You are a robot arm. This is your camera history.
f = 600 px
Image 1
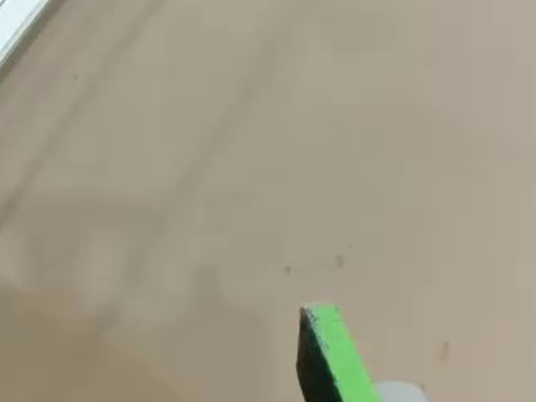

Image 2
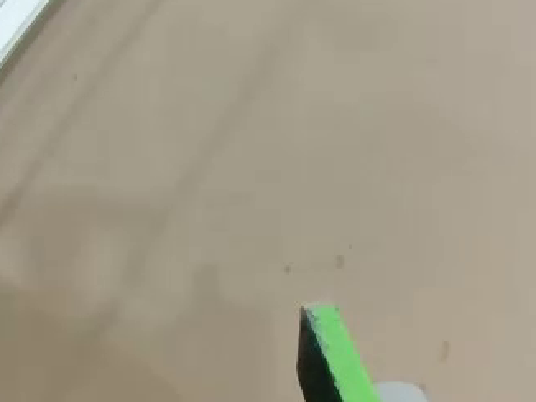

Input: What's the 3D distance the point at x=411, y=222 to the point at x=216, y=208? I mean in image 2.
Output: Roughly 4.1 inches in a straight line.
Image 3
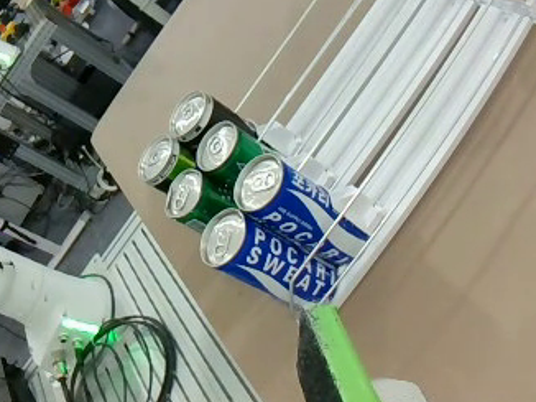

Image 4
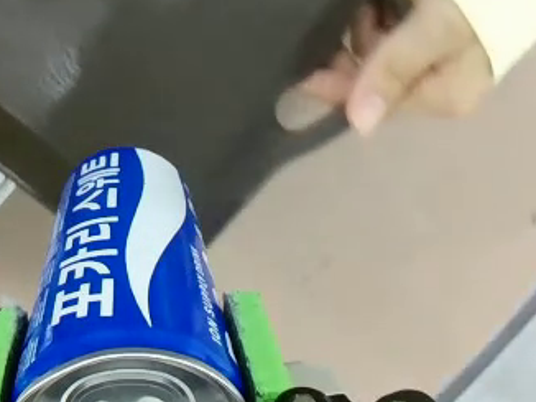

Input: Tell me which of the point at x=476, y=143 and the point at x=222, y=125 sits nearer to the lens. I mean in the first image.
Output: Looks like the point at x=222, y=125.
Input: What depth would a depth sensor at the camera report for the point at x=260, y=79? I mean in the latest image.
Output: It's roughly 12.3 inches from the lens.
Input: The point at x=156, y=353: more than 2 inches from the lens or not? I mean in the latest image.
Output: Yes
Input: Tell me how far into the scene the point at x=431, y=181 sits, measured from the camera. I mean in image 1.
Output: I'd estimate 12.1 inches.
